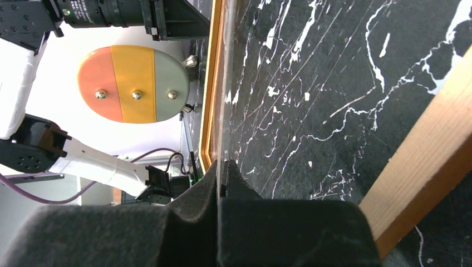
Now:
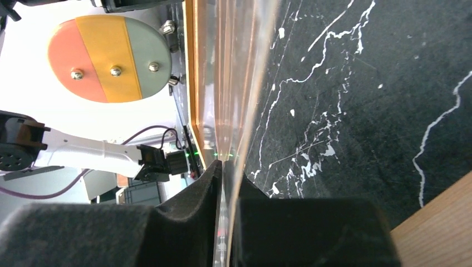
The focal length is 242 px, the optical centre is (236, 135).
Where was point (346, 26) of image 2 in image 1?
[364, 107]
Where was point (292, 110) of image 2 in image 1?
[310, 162]
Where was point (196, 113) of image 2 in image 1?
[207, 143]
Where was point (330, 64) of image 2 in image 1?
[349, 133]
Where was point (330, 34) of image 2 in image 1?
[351, 109]
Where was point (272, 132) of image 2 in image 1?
[288, 176]
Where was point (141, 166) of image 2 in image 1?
[146, 186]
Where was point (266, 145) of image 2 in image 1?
[281, 187]
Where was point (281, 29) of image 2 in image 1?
[307, 93]
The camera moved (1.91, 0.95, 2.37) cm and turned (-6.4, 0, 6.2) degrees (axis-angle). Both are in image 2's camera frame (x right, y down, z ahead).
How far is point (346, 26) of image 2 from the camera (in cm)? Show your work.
Match in image 1: (364, 107)
Lens distortion: small
Without the rotation = (364, 107) rotated by (6.4, 0, -6.2) degrees = (362, 65)
Disparity in y = 65 - 26 = 39 px
Pixels from centre = 65 - 135 = -70 px
Depth = (focal length · move down - pixels from centre · move ahead) / disparity = (242 · 0.95 - (-70) · 2.37) / 39 = (229.9 - (-165.9)) / 39 = 395.8 / 39 = 10.1 cm
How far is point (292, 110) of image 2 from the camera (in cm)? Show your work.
Match in image 1: (310, 162)
Lens distortion: small
Without the rotation = (310, 162) rotated by (6.4, 0, -6.2) degrees = (311, 127)
Disparity in x = 311 - 292 = 19 px
Pixels from centre = 311 - 236 = 75 px
Depth = (focal length · move right - pixels from centre · move ahead) / disparity = (242 · 1.91 - 75 · 2.37) / 19 = (462.22 - 177.75) / 19 = 284.47 / 19 = 15.0 cm
